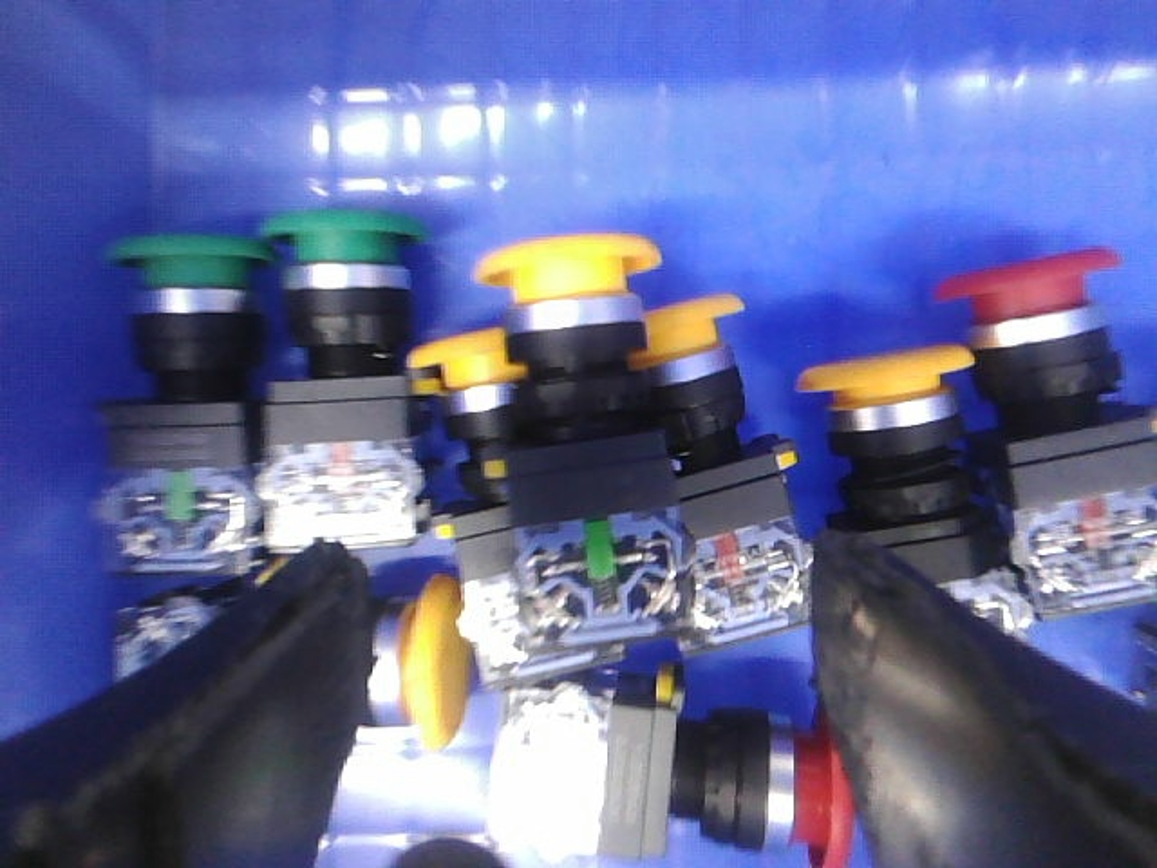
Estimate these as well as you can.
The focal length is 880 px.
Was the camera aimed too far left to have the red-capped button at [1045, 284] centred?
Yes

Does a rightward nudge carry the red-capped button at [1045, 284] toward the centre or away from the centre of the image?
Away from the centre

